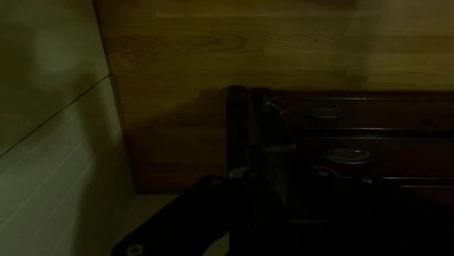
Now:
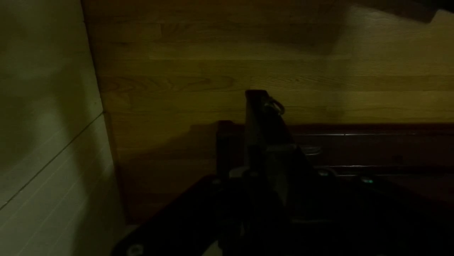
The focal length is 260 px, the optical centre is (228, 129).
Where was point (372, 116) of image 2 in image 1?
[397, 82]
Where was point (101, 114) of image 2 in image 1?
[107, 77]
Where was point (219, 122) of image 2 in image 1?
[230, 87]
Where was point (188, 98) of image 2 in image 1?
[197, 60]
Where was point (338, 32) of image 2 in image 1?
out of view
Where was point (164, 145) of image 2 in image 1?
[173, 112]
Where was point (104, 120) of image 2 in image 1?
[110, 84]
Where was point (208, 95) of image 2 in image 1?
[218, 58]
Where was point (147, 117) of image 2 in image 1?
[155, 81]
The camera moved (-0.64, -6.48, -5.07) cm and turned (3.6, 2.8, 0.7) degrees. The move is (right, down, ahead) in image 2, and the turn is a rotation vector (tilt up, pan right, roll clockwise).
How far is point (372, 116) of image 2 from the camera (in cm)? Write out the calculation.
Match in image 1: (397, 82)
Lens distortion: small
Without the rotation = (397, 82) rotated by (-3.6, -2.8, -0.7) degrees = (378, 98)
Shift in y = 98 - 116 = -18 px
Pixels from centre = 98 - 129 = -31 px
Depth = (focal length · move down - pixels from centre · move ahead) / shift = (260 · (-6.48) - (-31) · (-5.07)) / (-18) = (-1684.8 - 157.17) / (-18) = -1841.97 / (-18) = 102.3 cm
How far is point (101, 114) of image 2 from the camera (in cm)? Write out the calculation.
Match in image 1: (107, 77)
Lens distortion: small
Without the rotation = (107, 77) rotated by (-3.6, -2.8, -0.7) degrees = (92, 94)
Shift in y = 94 - 114 = -20 px
Pixels from centre = 94 - 129 = -35 px
Depth = (focal length · move down - pixels from centre · move ahead) / shift = (260 · (-6.48) - (-35) · (-5.07)) / (-20) = (-1684.8 - 177.45) / (-20) = -1862.25 / (-20) = 93.1 cm
